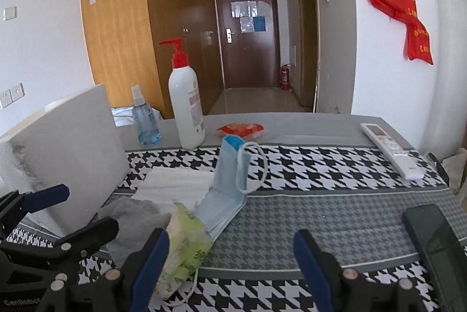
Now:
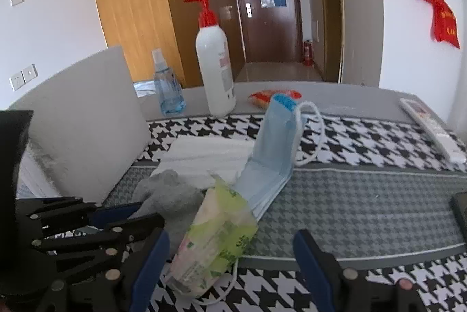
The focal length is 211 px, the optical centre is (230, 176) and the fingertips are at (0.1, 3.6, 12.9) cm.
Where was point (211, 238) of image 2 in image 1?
[174, 251]
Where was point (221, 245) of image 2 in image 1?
[182, 257]
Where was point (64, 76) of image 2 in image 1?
[56, 113]
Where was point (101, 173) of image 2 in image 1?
[87, 200]
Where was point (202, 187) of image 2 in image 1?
[168, 211]
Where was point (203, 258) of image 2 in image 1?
[168, 266]
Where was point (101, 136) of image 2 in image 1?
[87, 166]
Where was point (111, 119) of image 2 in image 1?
[95, 151]
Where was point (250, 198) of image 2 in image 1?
[208, 221]
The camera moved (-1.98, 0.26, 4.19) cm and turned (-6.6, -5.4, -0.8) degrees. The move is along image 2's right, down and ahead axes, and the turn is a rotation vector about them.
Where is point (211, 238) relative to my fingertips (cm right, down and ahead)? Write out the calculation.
Same point in image 1: (174, 251)
Lens distortion: too large to triangulate
Depth ≈ 13.5 cm
Right of the camera ≈ -1.3 cm
Down from the camera ≈ 4.1 cm
From the fingertips = (right, down, depth) − fingertips = (-1.3, 4.1, 13.5) − (0.1, 3.6, 12.9) = (-1.4, 0.5, 0.6) cm
Between the fingers? yes
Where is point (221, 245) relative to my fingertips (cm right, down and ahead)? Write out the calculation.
Same point in image 1: (182, 257)
Lens distortion: too large to triangulate
Depth ≈ 13.6 cm
Right of the camera ≈ -0.6 cm
Down from the camera ≈ 4.6 cm
From the fingertips = (right, down, depth) − fingertips = (-0.6, 4.6, 13.6) − (0.1, 3.6, 12.9) = (-0.7, 1.0, 0.7) cm
Between the fingers? maybe
